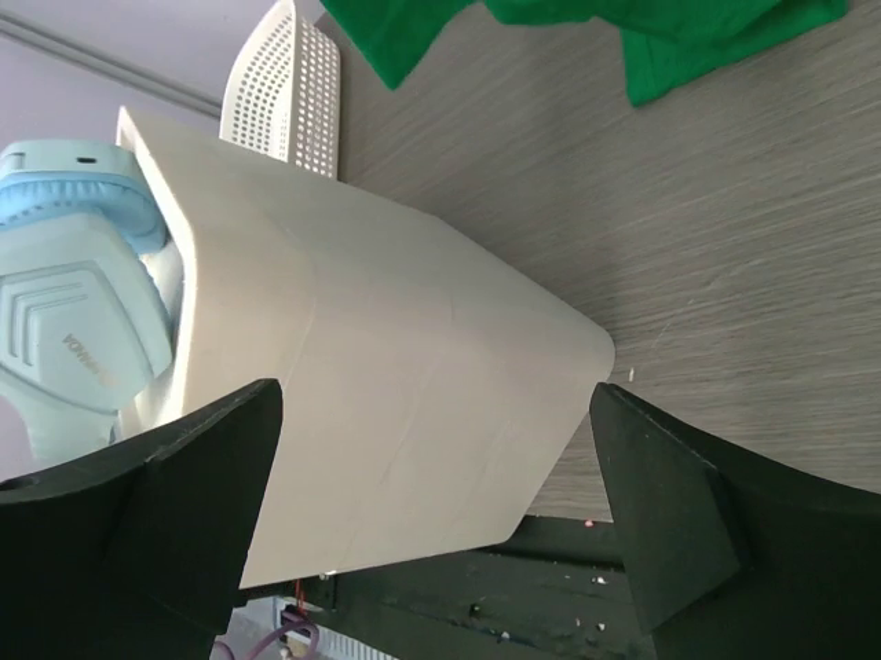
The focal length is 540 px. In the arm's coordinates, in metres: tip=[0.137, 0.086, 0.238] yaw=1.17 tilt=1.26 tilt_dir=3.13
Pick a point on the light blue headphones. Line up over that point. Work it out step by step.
Light blue headphones: at (84, 319)
Going straight down, the gripper lands at: (757, 418)
Gap right in the image: about -0.202 m
Gap up in the image: about 0.046 m
Image right, in the arm's axes = (cos(yaw), sin(yaw)) = (cos(1.17), sin(1.17)) = (0.390, 0.921)
Image up, in the arm's axes = (-sin(yaw), cos(yaw)) = (-0.921, 0.390)
Move = gap right * image right + gap up * image up = -0.202 * (0.390, 0.921) + 0.046 * (-0.921, 0.390) = (-0.121, -0.168) m
Goal = tip + move = (0.137, 0.086) + (-0.121, -0.168) = (0.016, -0.082) m
Length of the move = sqrt((-0.121)^2 + (-0.168)^2) = 0.207 m
Lined up already (within 0.02 m)? 0.207 >= 0.02, so no
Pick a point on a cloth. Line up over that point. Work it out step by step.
Cloth: at (677, 40)
Going straight down, the gripper lands at: (757, 418)
Gap right in the image: about -0.006 m
Gap up in the image: about 0.226 m
Image right, in the arm's axes = (cos(yaw), sin(yaw)) = (cos(1.17), sin(1.17)) = (0.390, 0.921)
Image up, in the arm's axes = (-sin(yaw), cos(yaw)) = (-0.921, 0.390)
Move = gap right * image right + gap up * image up = -0.006 * (0.390, 0.921) + 0.226 * (-0.921, 0.390) = (-0.210, 0.083) m
Goal = tip + move = (0.137, 0.086) + (-0.210, 0.083) = (-0.073, 0.169) m
Length of the move = sqrt((-0.210)^2 + 0.083^2) = 0.226 m
Lined up already (within 0.02 m)? 0.226 >= 0.02, so no
